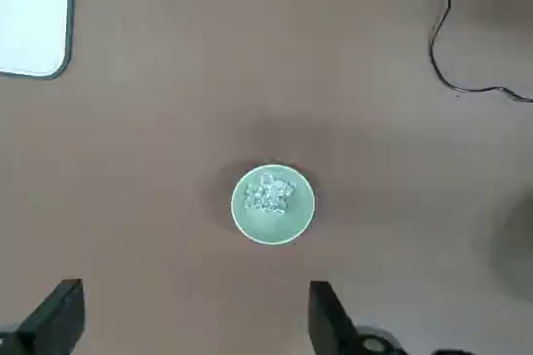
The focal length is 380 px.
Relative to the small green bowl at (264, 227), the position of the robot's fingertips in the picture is lower.
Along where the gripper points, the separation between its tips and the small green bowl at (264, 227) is 0.421 m.
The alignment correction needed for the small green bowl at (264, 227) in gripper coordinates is 0.070 m right and 0.101 m down.
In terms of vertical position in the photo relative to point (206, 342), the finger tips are further up.
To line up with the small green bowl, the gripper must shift right.
